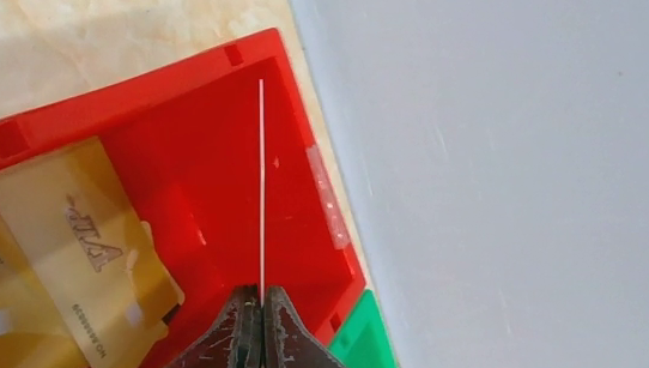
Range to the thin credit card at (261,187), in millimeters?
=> roughly 221 mm
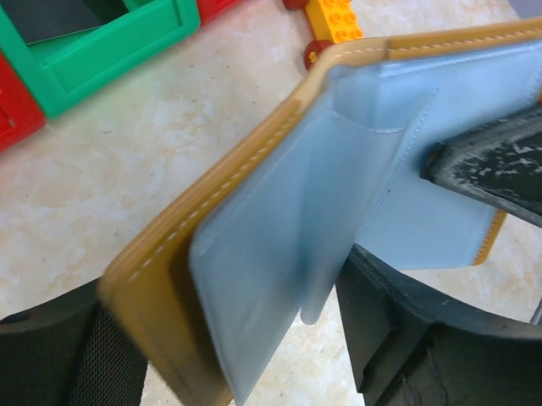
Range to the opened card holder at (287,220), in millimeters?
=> roughly 97 mm
